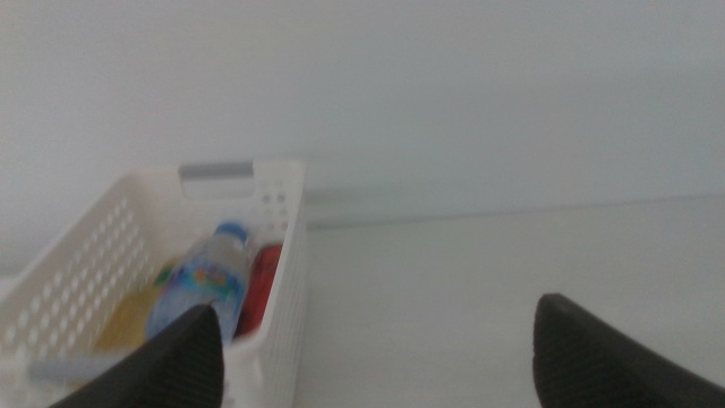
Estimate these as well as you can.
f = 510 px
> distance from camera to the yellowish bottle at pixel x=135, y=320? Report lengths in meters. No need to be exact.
Close to 0.45m.
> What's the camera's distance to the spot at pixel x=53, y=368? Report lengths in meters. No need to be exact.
That's 0.27m.
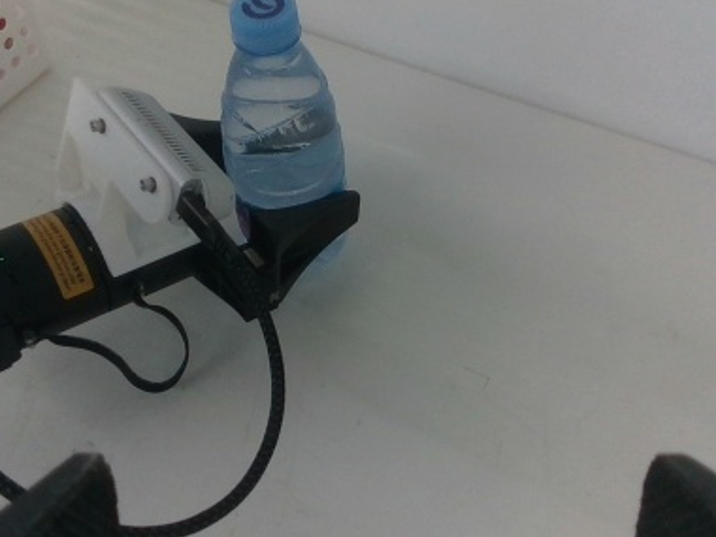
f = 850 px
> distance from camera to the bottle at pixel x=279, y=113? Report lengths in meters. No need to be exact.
Close to 0.41m.
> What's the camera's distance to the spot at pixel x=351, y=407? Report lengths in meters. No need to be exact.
That's 0.45m.
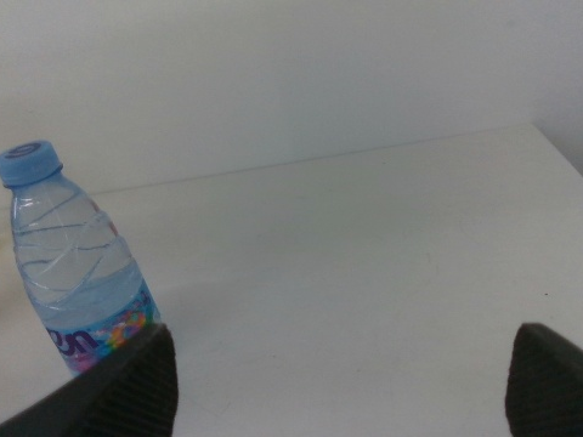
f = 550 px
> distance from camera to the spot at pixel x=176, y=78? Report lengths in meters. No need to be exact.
Close to 0.61m.
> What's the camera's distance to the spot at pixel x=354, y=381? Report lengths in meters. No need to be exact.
That's 0.34m.
